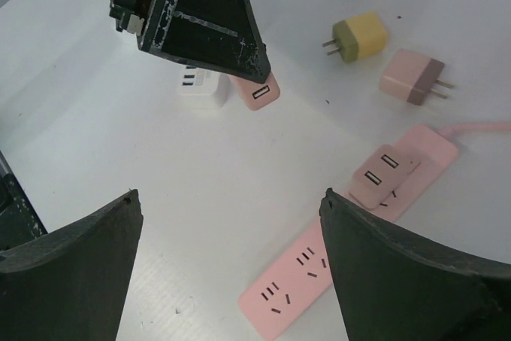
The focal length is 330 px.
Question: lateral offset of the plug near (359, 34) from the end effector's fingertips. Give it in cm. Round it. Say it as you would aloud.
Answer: right: thirteen centimetres

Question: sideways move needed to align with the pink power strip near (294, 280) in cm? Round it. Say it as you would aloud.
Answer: right: five centimetres

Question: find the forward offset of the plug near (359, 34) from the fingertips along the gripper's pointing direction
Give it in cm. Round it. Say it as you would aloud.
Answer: twenty-three centimetres

